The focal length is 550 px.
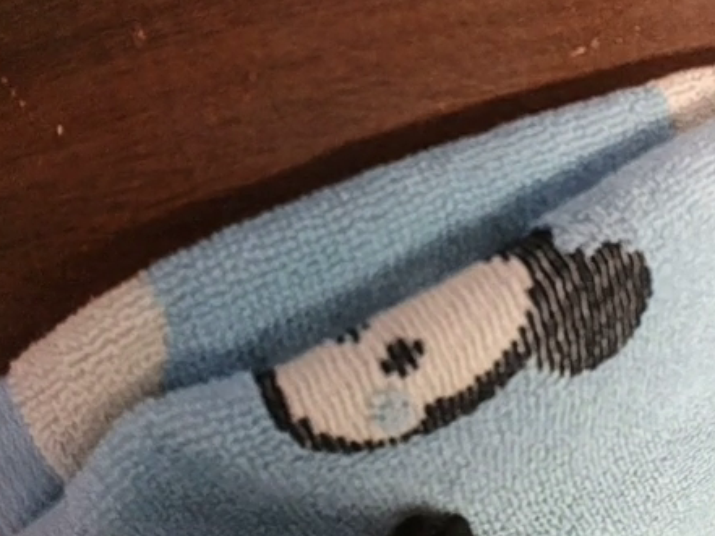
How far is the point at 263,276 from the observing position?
7.1 centimetres

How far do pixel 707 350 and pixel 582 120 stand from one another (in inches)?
2.28

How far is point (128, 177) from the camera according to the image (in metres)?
0.072

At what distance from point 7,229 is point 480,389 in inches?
2.78

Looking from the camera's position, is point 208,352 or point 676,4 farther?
point 676,4

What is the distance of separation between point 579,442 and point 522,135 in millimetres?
56

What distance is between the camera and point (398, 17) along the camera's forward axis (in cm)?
7.8

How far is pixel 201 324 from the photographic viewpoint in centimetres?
6.8

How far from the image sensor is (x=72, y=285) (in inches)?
2.84

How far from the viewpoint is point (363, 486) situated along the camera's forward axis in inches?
2.93

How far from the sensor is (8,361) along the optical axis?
71 mm

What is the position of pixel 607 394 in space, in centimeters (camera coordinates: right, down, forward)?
(4.4, 2.3, 8.9)

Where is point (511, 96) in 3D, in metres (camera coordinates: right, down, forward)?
(0.025, -0.029, 0.086)

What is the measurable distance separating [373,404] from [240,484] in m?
0.021

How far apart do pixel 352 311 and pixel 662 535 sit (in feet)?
0.331

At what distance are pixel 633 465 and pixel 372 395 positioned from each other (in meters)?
0.068

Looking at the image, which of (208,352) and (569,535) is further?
(569,535)

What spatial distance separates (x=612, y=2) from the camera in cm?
8.8

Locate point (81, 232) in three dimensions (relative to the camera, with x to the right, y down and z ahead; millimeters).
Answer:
(-39, -5, 71)

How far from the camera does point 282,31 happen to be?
74 millimetres

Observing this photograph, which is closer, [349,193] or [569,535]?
[349,193]
